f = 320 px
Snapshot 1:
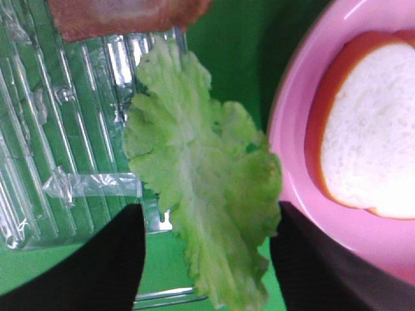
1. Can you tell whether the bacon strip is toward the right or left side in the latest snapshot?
Left
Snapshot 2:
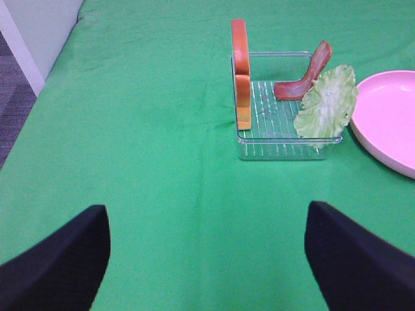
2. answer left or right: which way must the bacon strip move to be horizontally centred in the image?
Left
